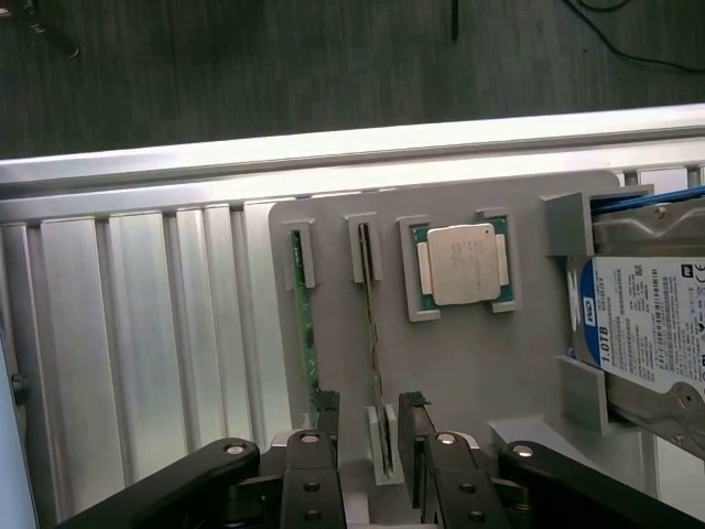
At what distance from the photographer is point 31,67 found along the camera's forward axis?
1.067 metres

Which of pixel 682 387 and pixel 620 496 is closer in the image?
pixel 620 496

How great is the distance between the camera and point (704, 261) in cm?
15.6

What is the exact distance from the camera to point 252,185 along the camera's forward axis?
0.840 ft

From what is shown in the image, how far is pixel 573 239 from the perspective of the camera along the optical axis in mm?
229

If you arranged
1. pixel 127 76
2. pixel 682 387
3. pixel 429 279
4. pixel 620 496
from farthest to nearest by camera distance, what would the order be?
pixel 127 76
pixel 429 279
pixel 682 387
pixel 620 496

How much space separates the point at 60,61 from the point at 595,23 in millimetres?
1382

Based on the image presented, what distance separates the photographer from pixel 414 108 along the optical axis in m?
1.108

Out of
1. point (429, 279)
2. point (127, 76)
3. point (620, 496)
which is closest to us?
point (620, 496)

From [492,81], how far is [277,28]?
56.9 centimetres

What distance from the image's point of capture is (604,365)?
0.730 ft

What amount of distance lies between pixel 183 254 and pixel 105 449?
0.410ft

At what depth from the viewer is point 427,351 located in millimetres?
253

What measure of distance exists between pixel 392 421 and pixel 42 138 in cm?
122.3

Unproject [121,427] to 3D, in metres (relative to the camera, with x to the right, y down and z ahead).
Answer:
(-0.136, 0.093, 0.255)

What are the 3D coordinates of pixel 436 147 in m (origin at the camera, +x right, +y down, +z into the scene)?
(0.051, -0.073, 0.259)

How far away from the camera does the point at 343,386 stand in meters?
0.251

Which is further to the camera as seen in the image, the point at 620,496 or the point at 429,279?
the point at 429,279

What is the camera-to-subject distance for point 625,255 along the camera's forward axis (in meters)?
0.198

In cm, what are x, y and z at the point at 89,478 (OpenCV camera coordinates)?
(-15.6, 12.4, 25.5)

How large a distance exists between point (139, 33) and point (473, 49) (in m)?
0.848

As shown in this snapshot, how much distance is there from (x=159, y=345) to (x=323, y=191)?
133mm

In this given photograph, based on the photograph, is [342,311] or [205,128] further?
[205,128]
